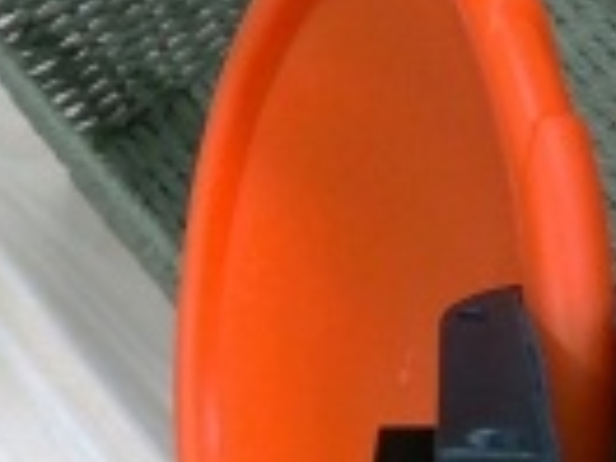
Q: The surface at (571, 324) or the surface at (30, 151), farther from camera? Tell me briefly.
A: The more distant is the surface at (30, 151).
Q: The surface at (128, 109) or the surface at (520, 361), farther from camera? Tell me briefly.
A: The more distant is the surface at (128, 109).
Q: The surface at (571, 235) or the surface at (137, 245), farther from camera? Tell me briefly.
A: The more distant is the surface at (137, 245).
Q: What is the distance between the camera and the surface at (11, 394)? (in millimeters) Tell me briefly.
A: Estimated at 422 mm.
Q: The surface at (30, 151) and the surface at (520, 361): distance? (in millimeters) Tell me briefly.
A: roughly 412 mm
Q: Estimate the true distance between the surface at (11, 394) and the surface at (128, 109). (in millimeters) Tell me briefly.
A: Roughly 126 mm in a straight line.
